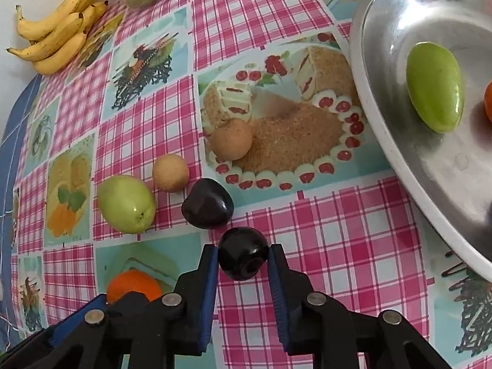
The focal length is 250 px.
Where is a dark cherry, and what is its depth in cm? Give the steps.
Location: (242, 259)
Edges: (225, 274), (257, 230)
Apparent size = sqrt((257 - 225)^2 + (274 - 230)^2) = 54 px
True size ≈ 2.7 cm
Distance = focal length * true size / apparent size = 250 * 2.7 / 54 = 12.5 cm
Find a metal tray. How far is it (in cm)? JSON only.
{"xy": [376, 118], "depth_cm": 10.1}
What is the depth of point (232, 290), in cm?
14.2
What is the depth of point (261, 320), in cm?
13.1
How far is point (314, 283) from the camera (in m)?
0.125
